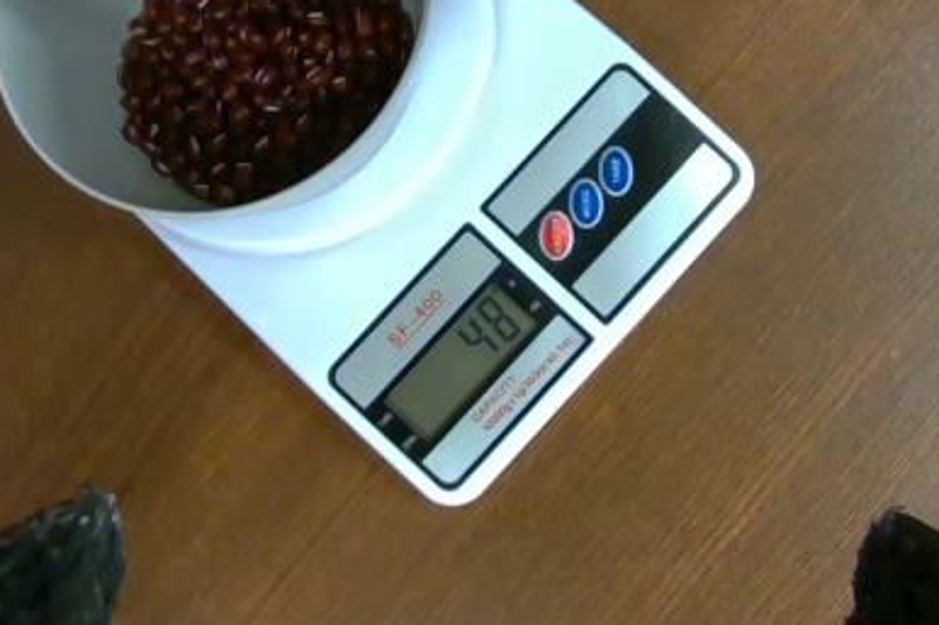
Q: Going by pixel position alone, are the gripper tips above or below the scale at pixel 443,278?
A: below
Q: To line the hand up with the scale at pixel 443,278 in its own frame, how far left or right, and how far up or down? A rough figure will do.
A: 2 cm left; 4 cm down
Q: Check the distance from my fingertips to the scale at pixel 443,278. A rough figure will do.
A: roughly 16 cm
